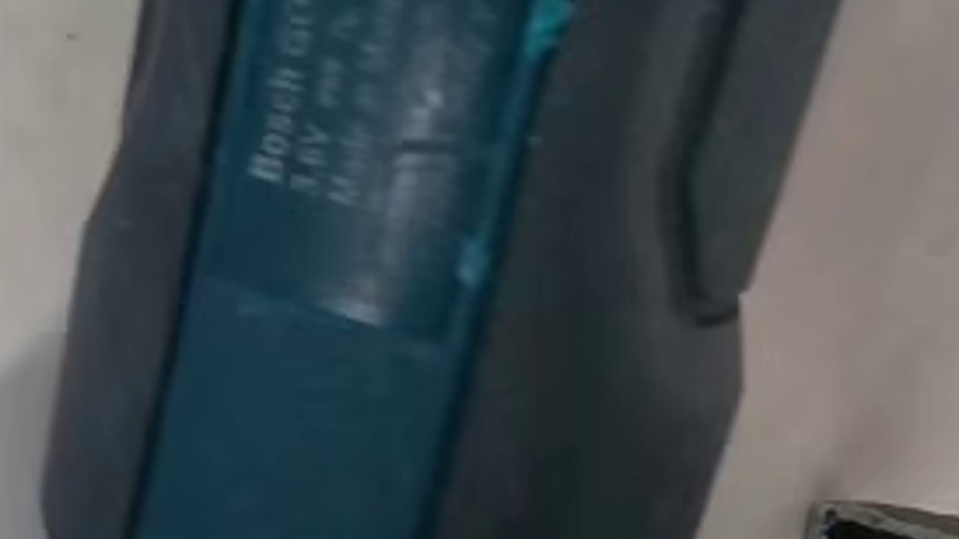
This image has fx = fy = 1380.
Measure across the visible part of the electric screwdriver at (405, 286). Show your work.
Actual span: about 3.8 cm
Edge pixels: (95, 205), (738, 374)
Span in the image = sqrt((738 - 95)^2 + (374 - 205)^2) = 665 px
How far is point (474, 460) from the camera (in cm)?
7.3
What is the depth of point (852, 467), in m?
0.10
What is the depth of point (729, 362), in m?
0.08
